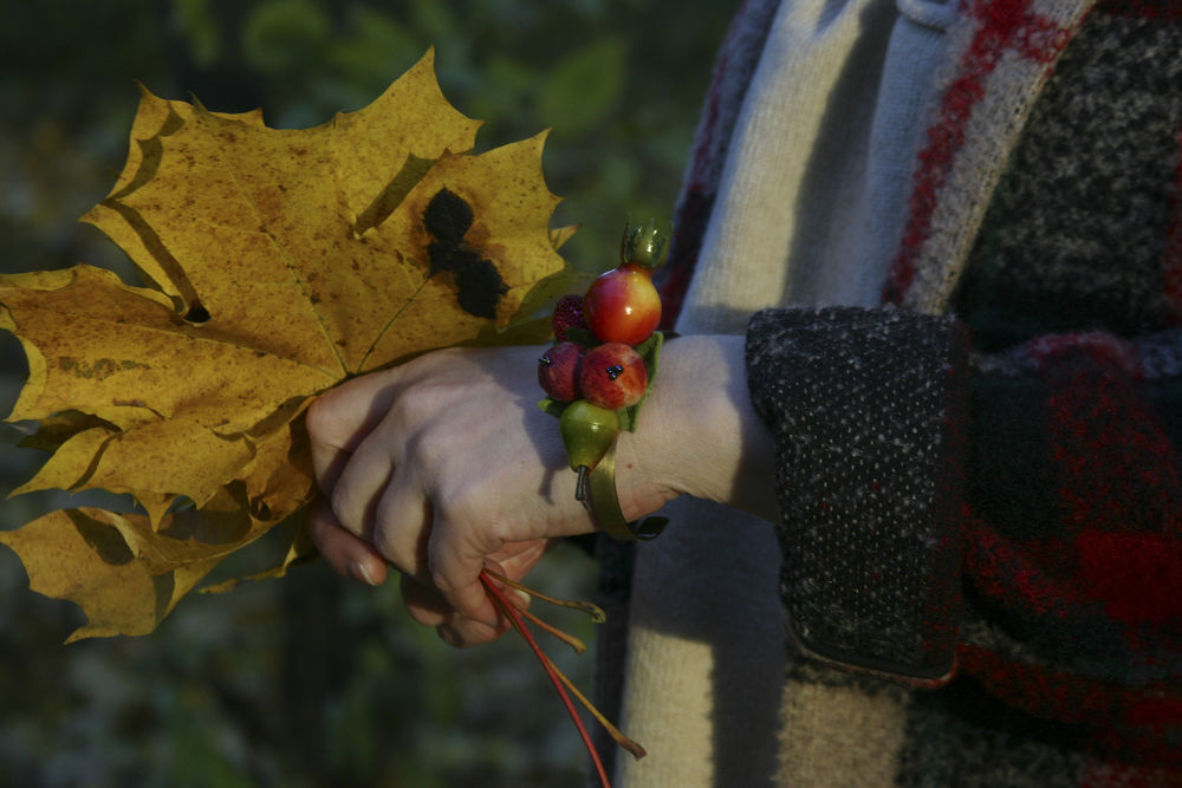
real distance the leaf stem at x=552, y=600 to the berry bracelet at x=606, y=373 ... 11 centimeters
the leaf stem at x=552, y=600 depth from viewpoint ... 54 centimeters
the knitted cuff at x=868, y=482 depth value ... 46 centimeters
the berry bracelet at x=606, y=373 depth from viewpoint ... 47 centimeters
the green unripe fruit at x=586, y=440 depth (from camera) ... 47 centimeters
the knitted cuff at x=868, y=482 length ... 12 centimeters
